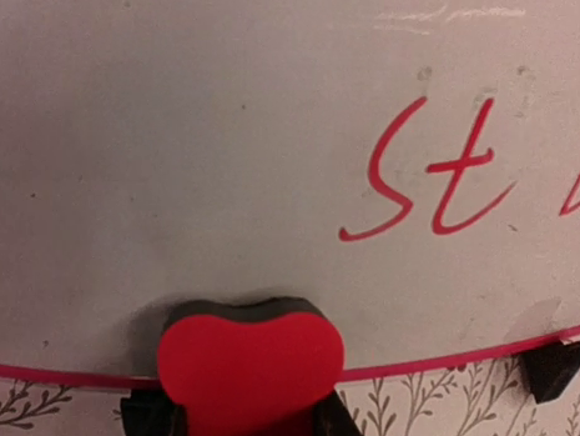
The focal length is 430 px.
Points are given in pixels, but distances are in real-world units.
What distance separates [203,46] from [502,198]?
0.074 m

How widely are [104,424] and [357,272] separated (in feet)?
0.313

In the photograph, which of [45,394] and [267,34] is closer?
[267,34]

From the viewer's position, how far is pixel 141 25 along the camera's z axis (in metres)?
0.057

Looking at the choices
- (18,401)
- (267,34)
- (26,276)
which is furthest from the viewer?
(18,401)

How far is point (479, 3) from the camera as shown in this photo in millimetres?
62

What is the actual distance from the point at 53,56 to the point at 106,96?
0.011 meters

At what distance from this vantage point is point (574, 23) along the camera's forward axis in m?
0.067

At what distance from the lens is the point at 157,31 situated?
0.189ft

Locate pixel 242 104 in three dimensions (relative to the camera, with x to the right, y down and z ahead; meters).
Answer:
(-0.008, -0.018, 0.067)

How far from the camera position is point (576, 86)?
77mm

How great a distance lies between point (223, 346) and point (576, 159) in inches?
3.69

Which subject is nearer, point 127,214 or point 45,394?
point 127,214

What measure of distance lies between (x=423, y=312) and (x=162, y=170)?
0.080 m

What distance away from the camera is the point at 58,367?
107 mm

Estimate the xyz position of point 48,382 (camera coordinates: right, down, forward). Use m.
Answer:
(-0.077, 0.055, 0.116)

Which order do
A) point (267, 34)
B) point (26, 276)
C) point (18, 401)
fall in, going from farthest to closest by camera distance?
point (18, 401) → point (26, 276) → point (267, 34)

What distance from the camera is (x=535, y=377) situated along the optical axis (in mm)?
146

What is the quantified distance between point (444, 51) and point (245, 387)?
75 mm

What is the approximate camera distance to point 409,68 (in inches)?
2.68

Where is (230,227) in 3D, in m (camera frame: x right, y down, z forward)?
(-0.012, 0.002, 0.082)

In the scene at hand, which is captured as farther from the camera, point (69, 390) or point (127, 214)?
point (69, 390)

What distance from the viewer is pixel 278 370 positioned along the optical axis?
0.084 meters
